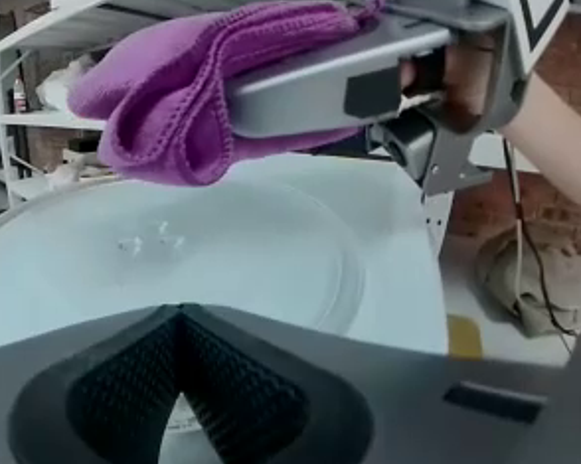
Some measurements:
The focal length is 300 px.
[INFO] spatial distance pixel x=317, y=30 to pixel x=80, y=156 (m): 1.690
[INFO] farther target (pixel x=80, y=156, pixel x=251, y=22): pixel x=80, y=156
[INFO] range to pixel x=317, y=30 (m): 0.110
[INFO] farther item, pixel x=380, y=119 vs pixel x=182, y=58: pixel x=380, y=119
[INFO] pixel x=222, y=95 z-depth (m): 0.098
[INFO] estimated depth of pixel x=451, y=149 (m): 0.164
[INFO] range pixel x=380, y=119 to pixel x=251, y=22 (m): 0.066
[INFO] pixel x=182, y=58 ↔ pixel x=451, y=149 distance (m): 0.148
